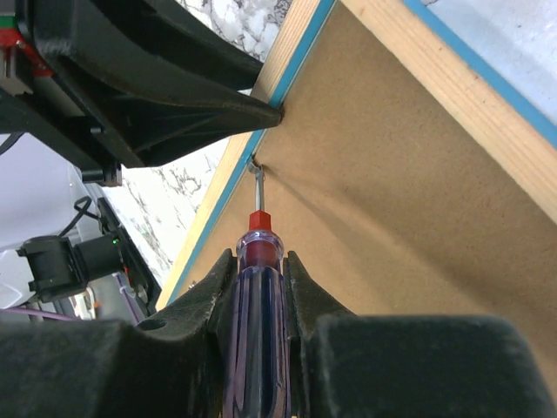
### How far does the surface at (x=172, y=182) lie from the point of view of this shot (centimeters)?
35.1

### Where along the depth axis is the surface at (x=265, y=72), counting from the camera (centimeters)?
18.4

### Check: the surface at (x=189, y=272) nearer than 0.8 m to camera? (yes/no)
yes

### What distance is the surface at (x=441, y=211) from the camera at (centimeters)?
14.2

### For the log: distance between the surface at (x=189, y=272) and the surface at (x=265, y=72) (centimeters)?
24.2

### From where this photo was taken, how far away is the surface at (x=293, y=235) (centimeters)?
21.6

